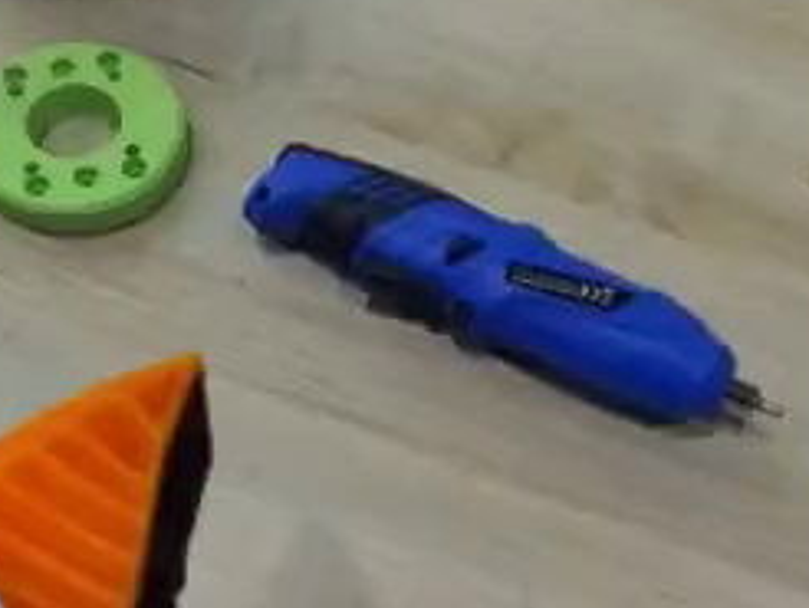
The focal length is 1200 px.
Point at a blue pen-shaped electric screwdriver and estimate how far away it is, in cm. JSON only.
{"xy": [465, 271], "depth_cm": 46.4}
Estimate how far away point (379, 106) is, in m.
0.544
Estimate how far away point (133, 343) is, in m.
0.474
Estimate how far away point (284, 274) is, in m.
0.497
